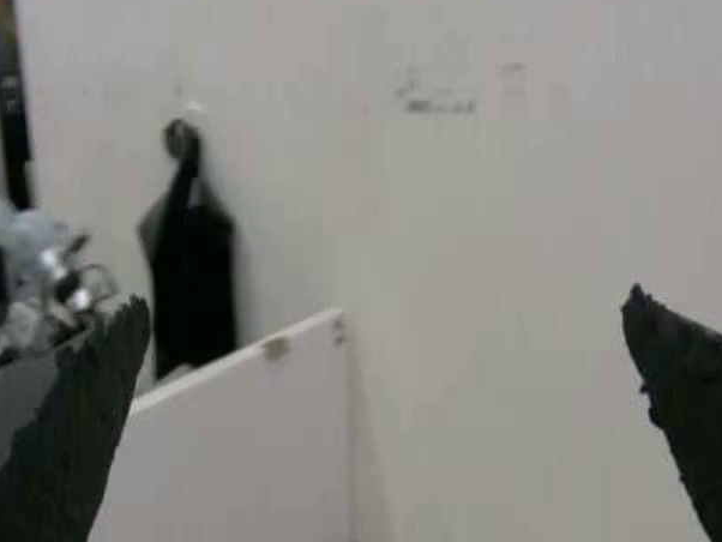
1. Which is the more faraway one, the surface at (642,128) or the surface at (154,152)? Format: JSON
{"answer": "surface at (154,152)"}
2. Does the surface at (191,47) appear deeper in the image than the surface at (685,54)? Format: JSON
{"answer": true}
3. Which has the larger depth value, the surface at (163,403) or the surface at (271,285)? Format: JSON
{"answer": "surface at (271,285)"}
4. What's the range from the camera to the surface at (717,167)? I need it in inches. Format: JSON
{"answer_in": 25.5}
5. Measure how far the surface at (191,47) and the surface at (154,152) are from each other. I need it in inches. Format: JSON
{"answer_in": 8.5}
